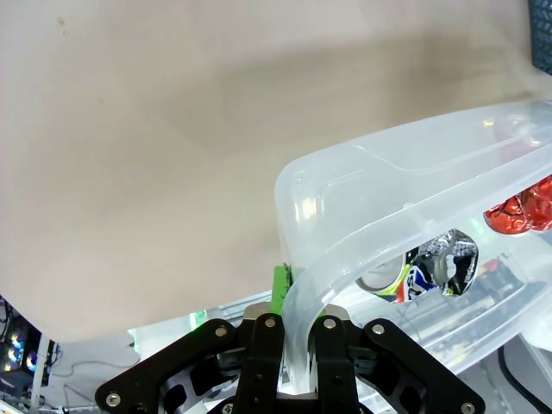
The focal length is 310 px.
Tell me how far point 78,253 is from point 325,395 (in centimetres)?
37.7

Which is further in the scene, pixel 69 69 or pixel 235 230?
pixel 235 230

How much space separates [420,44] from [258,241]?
307mm

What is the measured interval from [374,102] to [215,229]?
23.5 cm

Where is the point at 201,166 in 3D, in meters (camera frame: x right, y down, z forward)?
(-0.077, -0.046, 0.316)

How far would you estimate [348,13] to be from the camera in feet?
0.823

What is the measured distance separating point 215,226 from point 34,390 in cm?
171.6

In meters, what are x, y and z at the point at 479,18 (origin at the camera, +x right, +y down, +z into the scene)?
(0.246, -0.234, 0.268)

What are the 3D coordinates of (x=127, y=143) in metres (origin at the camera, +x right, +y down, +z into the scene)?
(-0.147, -0.067, 0.281)

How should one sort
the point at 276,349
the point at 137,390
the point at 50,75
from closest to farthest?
the point at 137,390
the point at 276,349
the point at 50,75

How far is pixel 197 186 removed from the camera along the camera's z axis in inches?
12.94

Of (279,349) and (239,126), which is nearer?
(279,349)

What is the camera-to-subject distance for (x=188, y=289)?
1.388 ft

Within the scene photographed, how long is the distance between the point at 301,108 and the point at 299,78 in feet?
0.104

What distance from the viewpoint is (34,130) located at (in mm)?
242

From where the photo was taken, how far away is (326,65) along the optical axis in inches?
11.02

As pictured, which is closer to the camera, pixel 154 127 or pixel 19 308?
pixel 154 127

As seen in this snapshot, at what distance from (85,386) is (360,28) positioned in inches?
129.16

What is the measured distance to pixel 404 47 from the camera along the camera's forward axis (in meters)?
0.280

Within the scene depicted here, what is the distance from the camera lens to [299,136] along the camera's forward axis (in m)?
0.321

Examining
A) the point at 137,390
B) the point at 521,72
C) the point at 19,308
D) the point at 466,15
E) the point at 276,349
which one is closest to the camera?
the point at 137,390

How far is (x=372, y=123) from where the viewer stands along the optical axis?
1.083 feet

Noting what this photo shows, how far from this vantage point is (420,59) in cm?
29.2
